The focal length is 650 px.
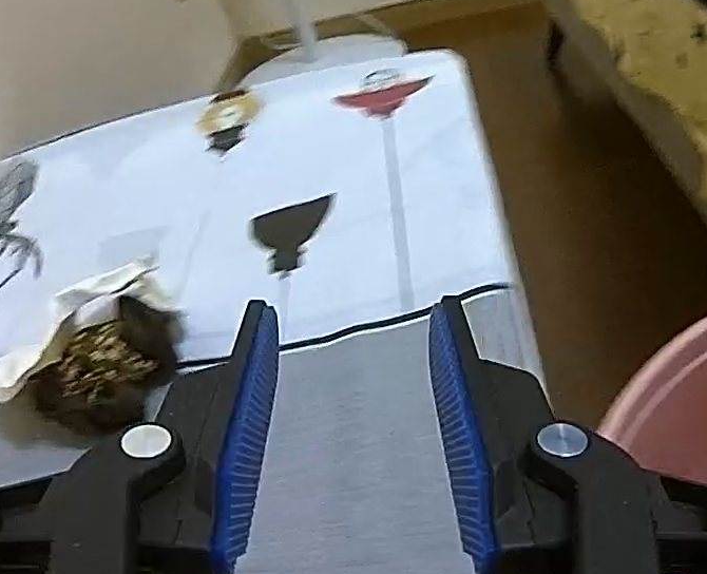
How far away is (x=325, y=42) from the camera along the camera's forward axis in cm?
138.2

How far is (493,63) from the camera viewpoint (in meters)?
1.29

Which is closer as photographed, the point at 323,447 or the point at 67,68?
the point at 323,447

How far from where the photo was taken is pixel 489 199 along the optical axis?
35.6 centimetres

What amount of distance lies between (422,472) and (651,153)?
88.6cm

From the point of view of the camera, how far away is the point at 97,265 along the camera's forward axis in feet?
1.40

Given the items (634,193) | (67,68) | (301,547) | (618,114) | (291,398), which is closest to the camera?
(301,547)

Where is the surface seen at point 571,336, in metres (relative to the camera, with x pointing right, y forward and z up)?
(0.263, 0.762, -0.066)

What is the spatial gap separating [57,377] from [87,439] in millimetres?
35

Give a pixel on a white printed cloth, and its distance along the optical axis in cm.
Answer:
(184,210), 45.3 cm

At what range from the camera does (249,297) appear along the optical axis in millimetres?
358

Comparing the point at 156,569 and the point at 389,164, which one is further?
the point at 389,164

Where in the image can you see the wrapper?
(97,359)

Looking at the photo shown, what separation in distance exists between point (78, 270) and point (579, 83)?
1032 millimetres

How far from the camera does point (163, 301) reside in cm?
32.5

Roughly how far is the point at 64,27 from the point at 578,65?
3.126 ft

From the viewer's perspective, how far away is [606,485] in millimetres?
72

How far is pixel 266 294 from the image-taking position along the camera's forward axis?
0.35 meters

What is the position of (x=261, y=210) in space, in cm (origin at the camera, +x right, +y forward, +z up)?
(-6.1, 42.2, 5.0)
